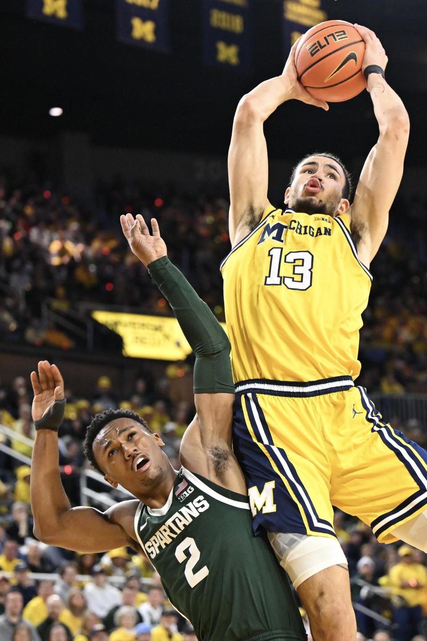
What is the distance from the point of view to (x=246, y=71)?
1620 centimetres

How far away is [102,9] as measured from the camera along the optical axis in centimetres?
1727

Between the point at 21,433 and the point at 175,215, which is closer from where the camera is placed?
the point at 21,433

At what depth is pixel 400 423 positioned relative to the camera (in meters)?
16.8

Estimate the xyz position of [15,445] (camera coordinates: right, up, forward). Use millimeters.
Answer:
(-2484, -1564, 11844)

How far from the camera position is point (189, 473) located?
12.7 ft

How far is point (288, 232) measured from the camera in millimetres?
4125

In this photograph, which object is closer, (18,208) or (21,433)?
(21,433)

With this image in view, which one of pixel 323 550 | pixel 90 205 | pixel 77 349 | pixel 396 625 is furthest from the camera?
pixel 90 205

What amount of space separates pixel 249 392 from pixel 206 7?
11.7 meters

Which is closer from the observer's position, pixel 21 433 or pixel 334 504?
pixel 334 504

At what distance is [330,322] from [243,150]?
93cm

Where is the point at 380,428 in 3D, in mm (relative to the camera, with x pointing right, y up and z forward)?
(695, -446, 3922)

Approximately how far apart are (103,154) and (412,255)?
316 inches

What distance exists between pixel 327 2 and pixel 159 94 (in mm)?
5068

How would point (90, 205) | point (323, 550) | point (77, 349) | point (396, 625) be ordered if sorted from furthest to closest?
1. point (90, 205)
2. point (77, 349)
3. point (396, 625)
4. point (323, 550)

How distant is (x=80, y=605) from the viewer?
8.95 meters

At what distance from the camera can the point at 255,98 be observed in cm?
430

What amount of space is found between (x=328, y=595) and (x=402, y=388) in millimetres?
15259

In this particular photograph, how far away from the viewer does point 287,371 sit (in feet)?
12.8

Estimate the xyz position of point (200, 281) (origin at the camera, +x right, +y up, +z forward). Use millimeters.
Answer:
(-269, 835, 20047)

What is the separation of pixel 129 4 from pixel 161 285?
1082 cm

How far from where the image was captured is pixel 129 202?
848 inches
